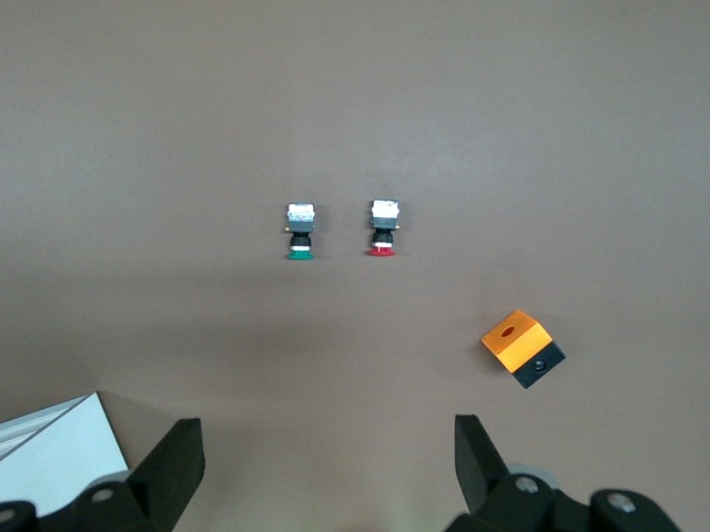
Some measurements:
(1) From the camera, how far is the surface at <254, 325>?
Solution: 25 inches
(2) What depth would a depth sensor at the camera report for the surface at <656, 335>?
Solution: 25 inches
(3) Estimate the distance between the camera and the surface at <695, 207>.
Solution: 24 inches
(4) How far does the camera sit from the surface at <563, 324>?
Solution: 25 inches
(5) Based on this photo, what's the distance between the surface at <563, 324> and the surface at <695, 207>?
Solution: 10 inches
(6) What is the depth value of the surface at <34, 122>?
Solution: 23 inches
